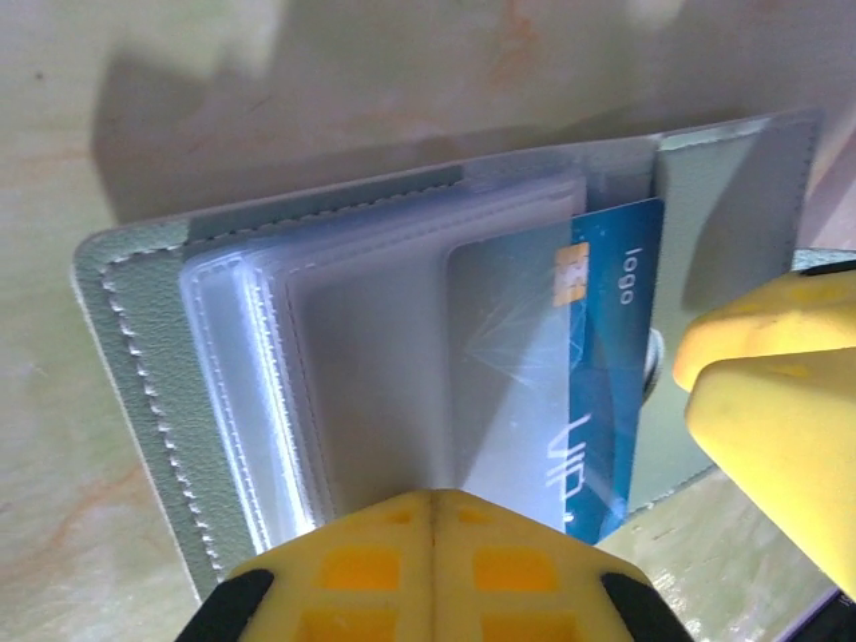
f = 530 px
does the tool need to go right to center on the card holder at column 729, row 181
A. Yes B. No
A
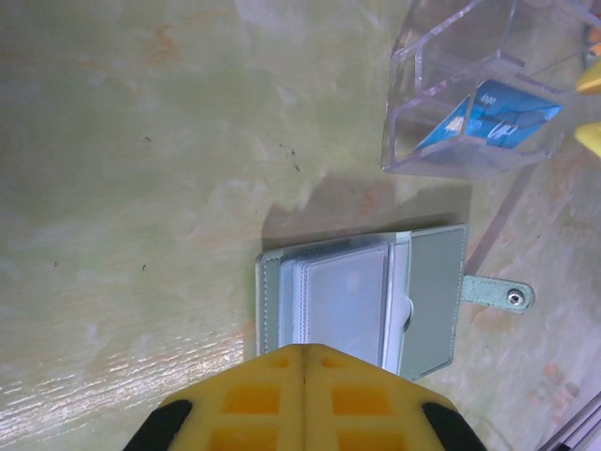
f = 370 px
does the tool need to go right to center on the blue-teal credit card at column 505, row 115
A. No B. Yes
B
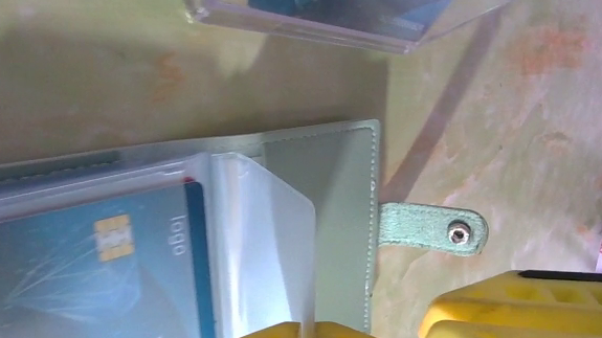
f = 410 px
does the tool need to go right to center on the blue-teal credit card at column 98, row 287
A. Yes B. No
B
